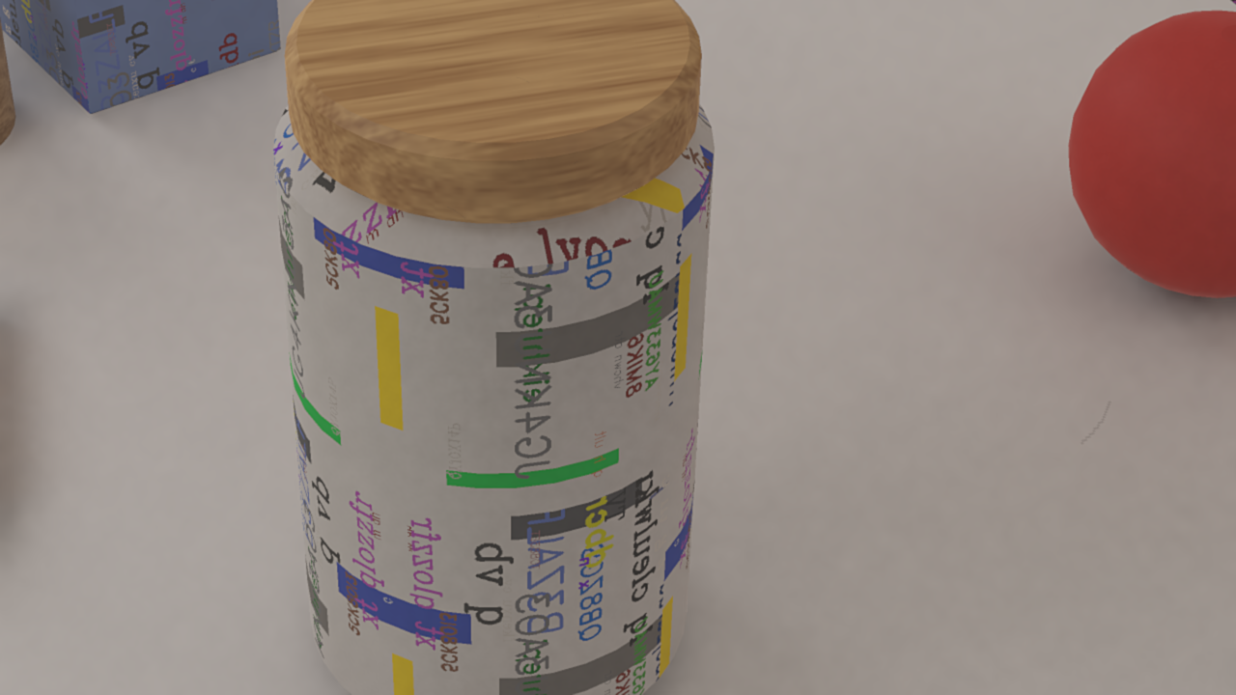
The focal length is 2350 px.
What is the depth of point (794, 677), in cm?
45.5
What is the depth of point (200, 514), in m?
0.488
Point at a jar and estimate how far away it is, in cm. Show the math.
Position in the image: (495, 337)
Edge pixels: (289, 347), (702, 347)
Apparent span = 702 - 289 = 413 px
True span ≈ 7.1 cm
Depth = focal length × true span / apparent span = 2350 × 7.1 / 413 = 40.4 cm
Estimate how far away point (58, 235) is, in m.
0.565
